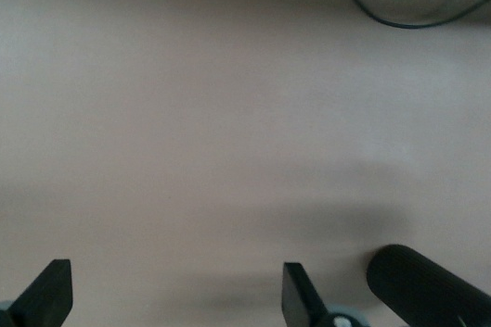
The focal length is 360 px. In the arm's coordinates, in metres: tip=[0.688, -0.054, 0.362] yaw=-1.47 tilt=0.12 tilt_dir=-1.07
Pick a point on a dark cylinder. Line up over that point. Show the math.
Dark cylinder: at (429, 284)
Where the gripper would land: (168, 166)
Gap right in the image ≈ 0.317 m
Gap up in the image ≈ -0.147 m
Image right, in the arm's axes = (cos(yaw), sin(yaw)) = (cos(-1.47), sin(-1.47)) = (0.101, -0.995)
Image up, in the arm's axes = (-sin(yaw), cos(yaw)) = (0.995, 0.101)
Move = gap right × image right + gap up × image up = 0.317 × (0.101, -0.995) + (-0.147) × (0.995, 0.101) = (-0.114, -0.330) m
Target = tip + move = (0.688, -0.054) + (-0.114, -0.330) = (0.574, -0.384) m
Distance to move = √((-0.114)² + (-0.330)²) = 0.349 m
Lined up before moving (within 0.02 m)? 0.349 ≥ 0.02, so no
